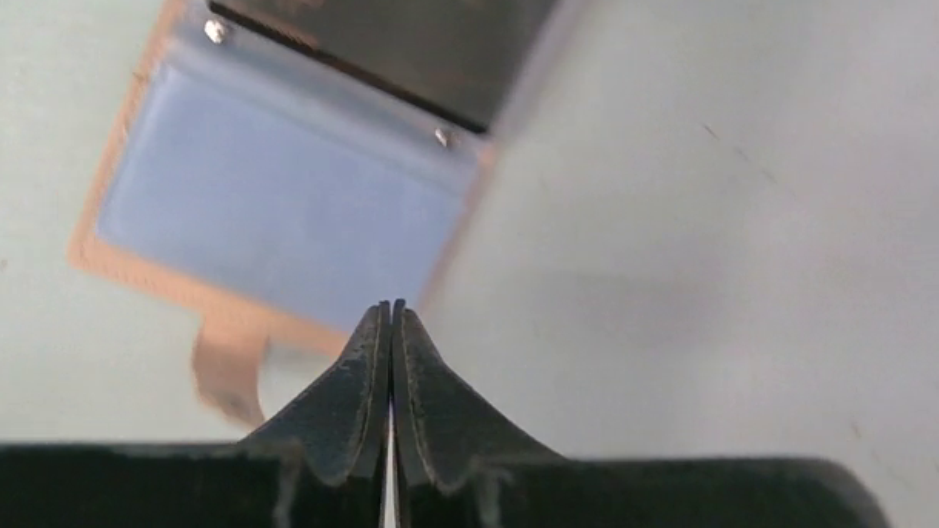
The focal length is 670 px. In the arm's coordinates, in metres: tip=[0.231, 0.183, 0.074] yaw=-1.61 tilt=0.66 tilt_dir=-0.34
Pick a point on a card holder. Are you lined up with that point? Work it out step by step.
Card holder: at (356, 40)
Going straight down, the gripper lands at: (351, 258)
Offset right in the picture: about 0.002 m
Offset up in the picture: about 0.062 m
Picture right, in the arm's axes = (cos(yaw), sin(yaw)) = (cos(-1.61), sin(-1.61)) = (-0.039, -0.999)
Picture up, in the arm's axes = (-sin(yaw), cos(yaw)) = (0.999, -0.039)
Move = offset right * picture right + offset up * picture up = 0.002 * (-0.039, -0.999) + 0.062 * (0.999, -0.039) = (0.062, -0.004) m
Target = tip + move = (0.231, 0.183) + (0.062, -0.004) = (0.293, 0.179) m
Length of the move = sqrt(0.062^2 + (-0.004)^2) = 0.062 m
Lined up (within 0.02 m)? 0.062 >= 0.02, so no
